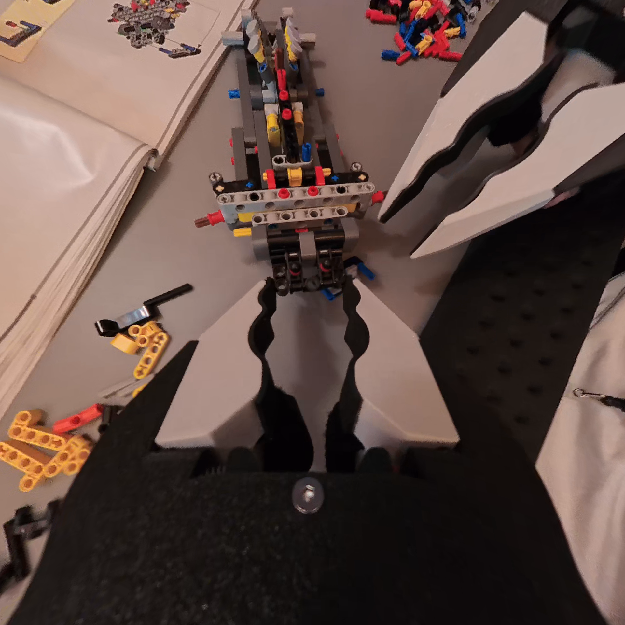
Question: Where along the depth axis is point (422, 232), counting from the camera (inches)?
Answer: 8.1 inches

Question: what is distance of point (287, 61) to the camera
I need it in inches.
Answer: 6.8 inches

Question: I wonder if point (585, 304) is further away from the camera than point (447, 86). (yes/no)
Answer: Yes

